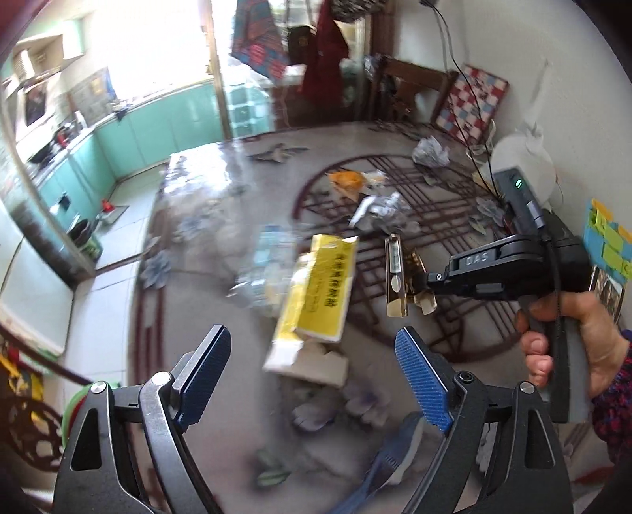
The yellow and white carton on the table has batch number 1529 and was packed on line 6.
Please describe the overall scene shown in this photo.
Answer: The photo looks across a table with a floral and lattice design, on which a yellow and white carton, crumpled wrappers and clear plastic packaging are lying. On the right, a person operates a black handheld device that grips a gold-coloured metal piece, while black gripper jaws extend from the lower edge. A kitchen is visible on the left, and fabrics hang in the background.
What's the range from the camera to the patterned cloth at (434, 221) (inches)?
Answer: approx. 13.4 in
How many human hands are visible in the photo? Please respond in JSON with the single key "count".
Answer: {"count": 1}
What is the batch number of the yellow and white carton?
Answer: Batch number 1529.
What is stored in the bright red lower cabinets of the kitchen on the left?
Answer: The lower kitchen cabinets are turquoise rather than red, and their contents cannot be seen.
